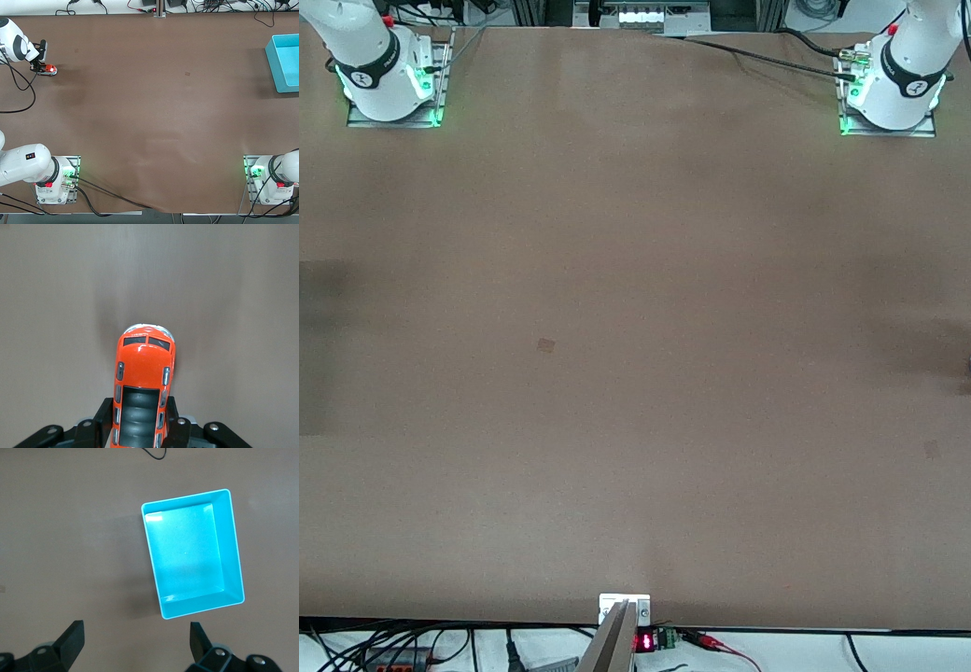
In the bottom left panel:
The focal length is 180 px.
- what's the forward distance to the blue box at <200, 605> from the fingertips along the tool axis
- About 354 millimetres along the axis.
- State the lateral offset of the blue box at <200, 605> with respect to the gripper tips.
- 162 millimetres right, approximately.
